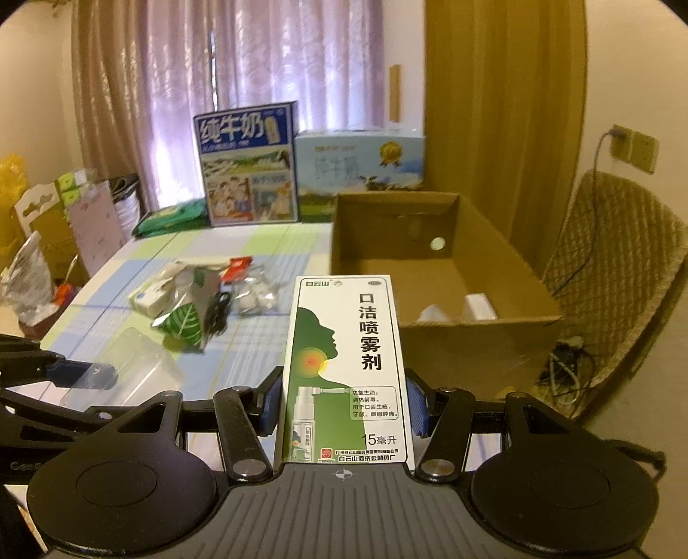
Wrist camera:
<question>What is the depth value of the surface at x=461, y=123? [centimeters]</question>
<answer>Around 69.1 centimeters.</answer>
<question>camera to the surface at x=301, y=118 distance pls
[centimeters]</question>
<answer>Close to 140.2 centimeters.</answer>
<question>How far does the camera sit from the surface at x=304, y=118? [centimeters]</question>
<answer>140.1 centimeters, roughly.</answer>
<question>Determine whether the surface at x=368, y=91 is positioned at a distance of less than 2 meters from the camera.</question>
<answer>yep</answer>
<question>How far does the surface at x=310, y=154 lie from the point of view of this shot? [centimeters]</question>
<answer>Estimated at 62.8 centimeters.</answer>
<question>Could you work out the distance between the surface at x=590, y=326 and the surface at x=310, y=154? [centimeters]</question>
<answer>Around 78.5 centimeters.</answer>
